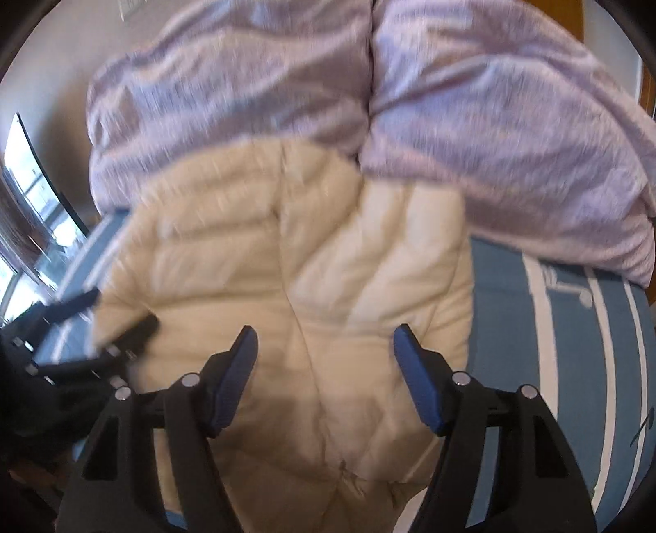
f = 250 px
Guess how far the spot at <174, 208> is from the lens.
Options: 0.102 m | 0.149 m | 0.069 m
0.149 m
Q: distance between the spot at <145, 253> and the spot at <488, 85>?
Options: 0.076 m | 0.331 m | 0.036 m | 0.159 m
0.331 m
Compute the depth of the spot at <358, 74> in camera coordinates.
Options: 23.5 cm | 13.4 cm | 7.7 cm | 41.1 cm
23.5 cm
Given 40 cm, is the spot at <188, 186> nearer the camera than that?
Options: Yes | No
Yes
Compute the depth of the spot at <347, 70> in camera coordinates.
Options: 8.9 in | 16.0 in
8.9 in
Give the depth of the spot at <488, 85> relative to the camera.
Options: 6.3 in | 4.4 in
6.3 in
